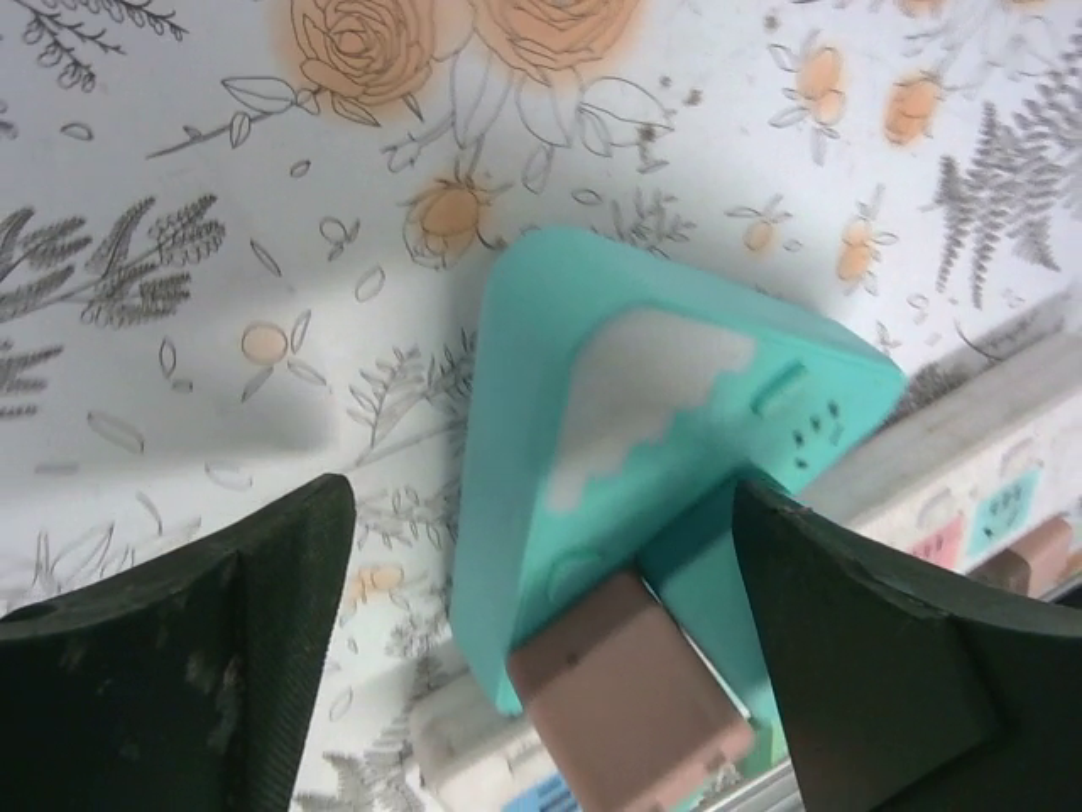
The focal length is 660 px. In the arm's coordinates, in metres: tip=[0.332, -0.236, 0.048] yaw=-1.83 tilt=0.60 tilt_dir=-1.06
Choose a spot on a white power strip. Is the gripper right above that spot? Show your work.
White power strip: pixel (971, 472)
Spot straight below the gripper: (540, 490)
Error right in the picture ≈ 0.176 m
Error up in the picture ≈ -0.047 m, after correcting for the viewing angle (in raw pixels, the point is above the landing spot)
Picture right, in the arm's axes = (cos(yaw), sin(yaw)) = (cos(-1.83), sin(-1.83)) = (-0.256, -0.967)
Picture up, in the arm's axes = (-sin(yaw), cos(yaw)) = (0.967, -0.256)
Move = error right * picture right + error up * picture up = 0.176 * (-0.256, -0.967) + (-0.047) * (0.967, -0.256) = (-0.091, -0.158) m
Target = tip + move = (0.332, -0.236) + (-0.091, -0.158) = (0.241, -0.394) m
Distance to move = sqrt((-0.091)^2 + (-0.158)^2) = 0.182 m
Lined up (within 0.02 m)? 0.182 >= 0.02, so no
